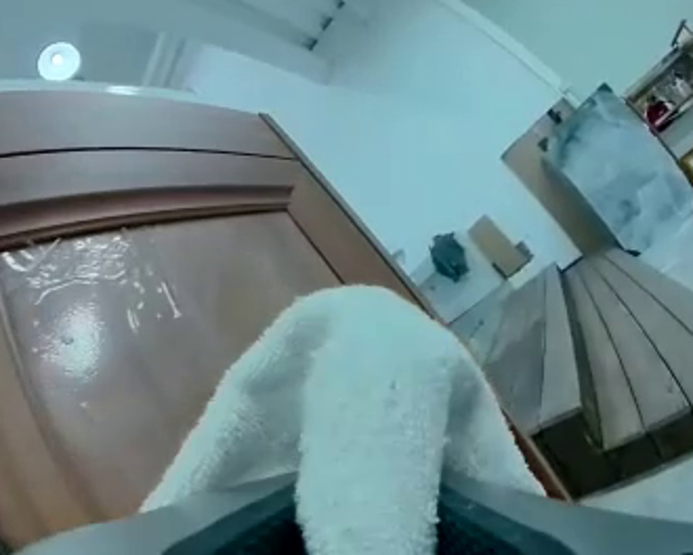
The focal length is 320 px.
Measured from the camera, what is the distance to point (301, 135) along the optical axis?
3256mm

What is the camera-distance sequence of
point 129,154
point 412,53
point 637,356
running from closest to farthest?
point 129,154 < point 637,356 < point 412,53

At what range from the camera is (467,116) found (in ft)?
7.72

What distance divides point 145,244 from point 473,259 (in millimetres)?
2570

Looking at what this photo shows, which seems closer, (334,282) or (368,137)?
(334,282)

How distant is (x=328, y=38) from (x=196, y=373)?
11.847 feet

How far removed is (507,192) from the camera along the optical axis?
231.3cm

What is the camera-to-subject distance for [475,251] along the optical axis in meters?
2.44

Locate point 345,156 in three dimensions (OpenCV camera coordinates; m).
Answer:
(-0.015, -1.176, 3.037)

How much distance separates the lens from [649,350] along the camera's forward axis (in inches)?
21.91

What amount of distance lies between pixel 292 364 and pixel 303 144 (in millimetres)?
3512

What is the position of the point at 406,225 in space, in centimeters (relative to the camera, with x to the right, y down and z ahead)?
(53.9, -47.3, 285.5)

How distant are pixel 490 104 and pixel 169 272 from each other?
2.76 metres

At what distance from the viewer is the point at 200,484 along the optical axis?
0.245ft

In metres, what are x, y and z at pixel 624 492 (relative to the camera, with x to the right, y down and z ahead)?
(0.522, 0.387, 0.386)

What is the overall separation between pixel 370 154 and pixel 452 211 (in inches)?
36.63

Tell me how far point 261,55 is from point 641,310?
292.8 cm

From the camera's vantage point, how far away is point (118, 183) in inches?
5.67

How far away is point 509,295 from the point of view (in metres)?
2.16

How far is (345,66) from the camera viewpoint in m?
2.81

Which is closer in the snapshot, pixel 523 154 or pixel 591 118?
pixel 591 118

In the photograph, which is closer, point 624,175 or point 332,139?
point 624,175

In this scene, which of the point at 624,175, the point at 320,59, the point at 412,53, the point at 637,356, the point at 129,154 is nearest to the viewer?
the point at 129,154
